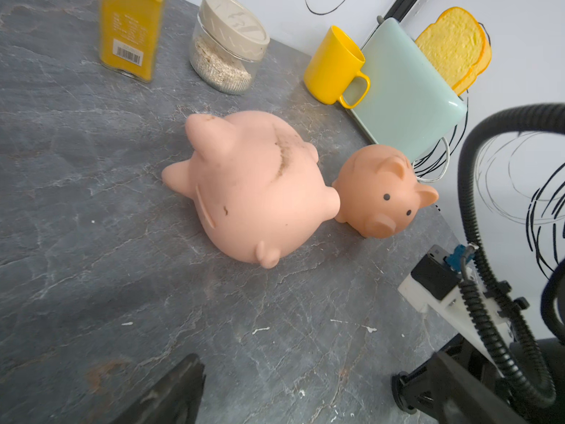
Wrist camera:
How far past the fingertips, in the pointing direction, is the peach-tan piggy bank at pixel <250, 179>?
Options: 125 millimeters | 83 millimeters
83 millimeters
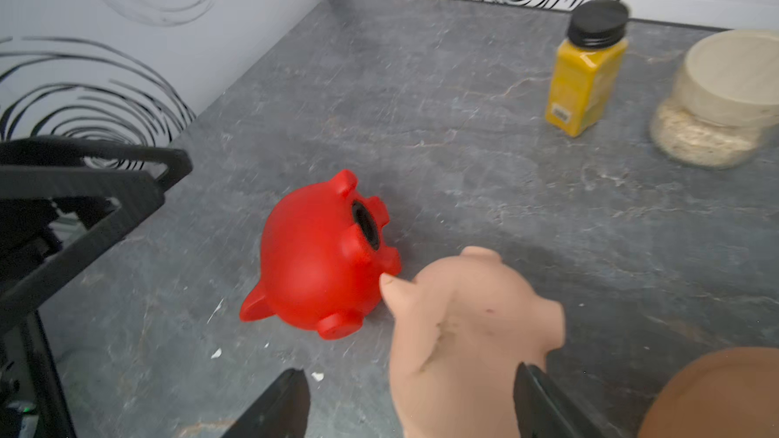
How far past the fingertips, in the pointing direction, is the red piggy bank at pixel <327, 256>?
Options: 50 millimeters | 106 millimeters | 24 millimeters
106 millimeters
